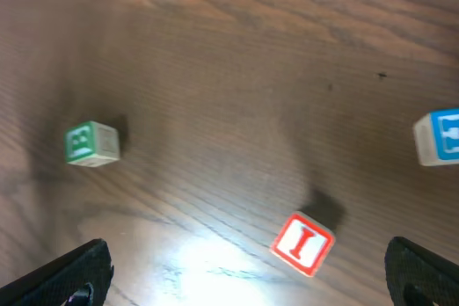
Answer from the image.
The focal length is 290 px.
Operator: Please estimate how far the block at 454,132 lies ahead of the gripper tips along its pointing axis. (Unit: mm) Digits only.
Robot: 87
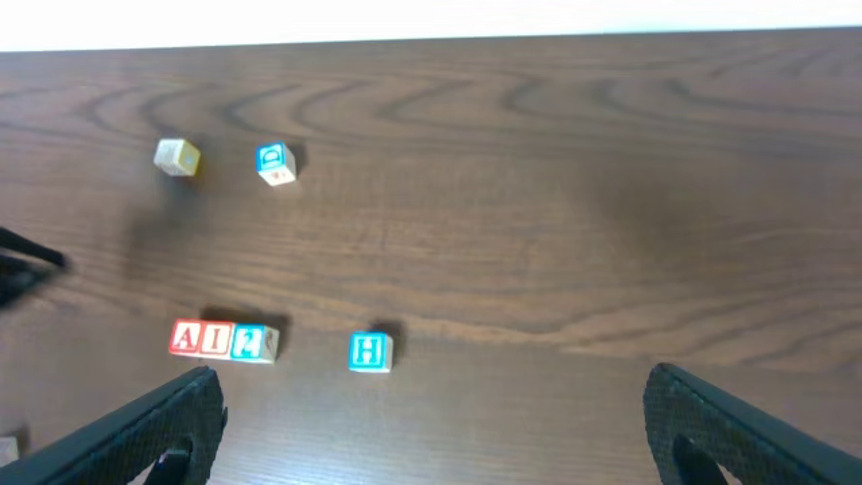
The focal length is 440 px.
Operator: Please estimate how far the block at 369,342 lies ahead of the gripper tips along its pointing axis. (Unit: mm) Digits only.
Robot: 229
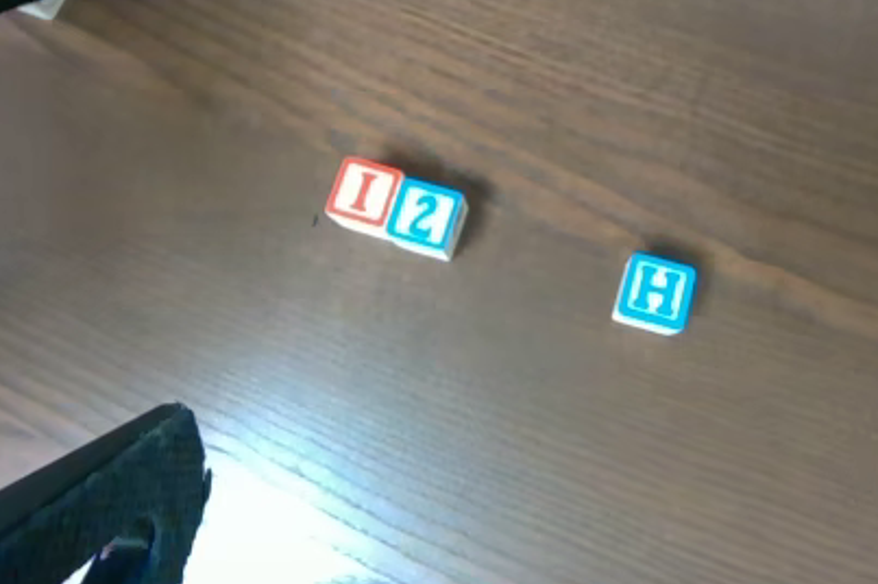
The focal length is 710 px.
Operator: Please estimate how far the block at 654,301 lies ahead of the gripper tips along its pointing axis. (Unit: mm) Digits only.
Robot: 200
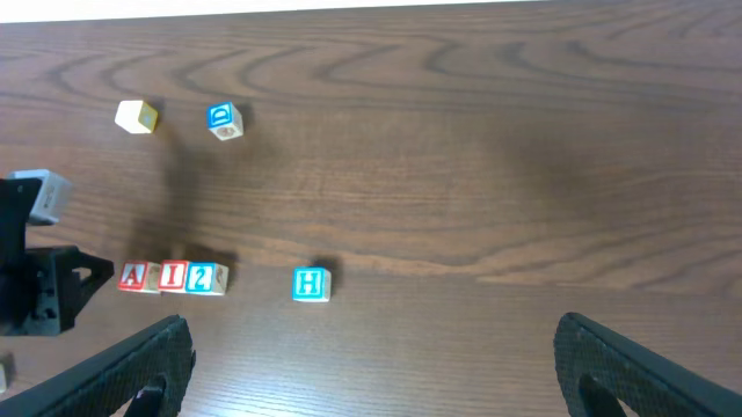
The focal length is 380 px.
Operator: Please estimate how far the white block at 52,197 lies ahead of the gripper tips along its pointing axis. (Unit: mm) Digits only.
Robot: 207
